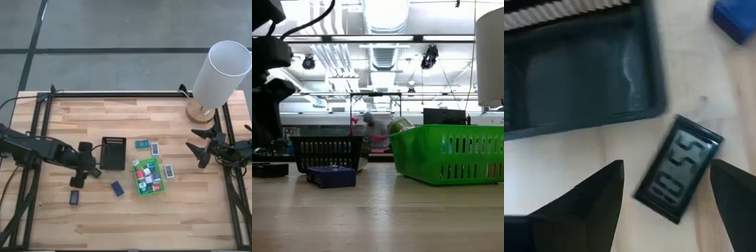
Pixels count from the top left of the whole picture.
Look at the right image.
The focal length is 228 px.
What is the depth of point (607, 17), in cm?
17.7
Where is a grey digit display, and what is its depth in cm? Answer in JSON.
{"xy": [677, 170], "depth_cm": 14.6}
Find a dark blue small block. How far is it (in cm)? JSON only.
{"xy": [745, 15], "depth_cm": 14.7}
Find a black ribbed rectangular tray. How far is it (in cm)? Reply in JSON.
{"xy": [569, 77], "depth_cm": 17.6}
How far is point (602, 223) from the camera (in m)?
0.07
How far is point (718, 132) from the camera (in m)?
0.15
